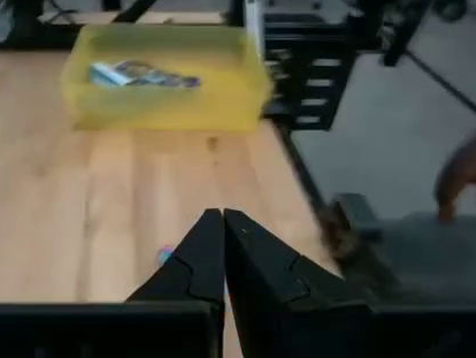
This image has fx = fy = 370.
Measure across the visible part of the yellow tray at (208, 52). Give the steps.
Physical span ≈ 25.3 cm
Edge pixels: (62, 75), (268, 78)
Span in pixels = √((268 - 62)² + (78 - 75)²) = 206 px
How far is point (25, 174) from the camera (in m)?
0.414
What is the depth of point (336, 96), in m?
0.733
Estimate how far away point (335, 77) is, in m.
0.710
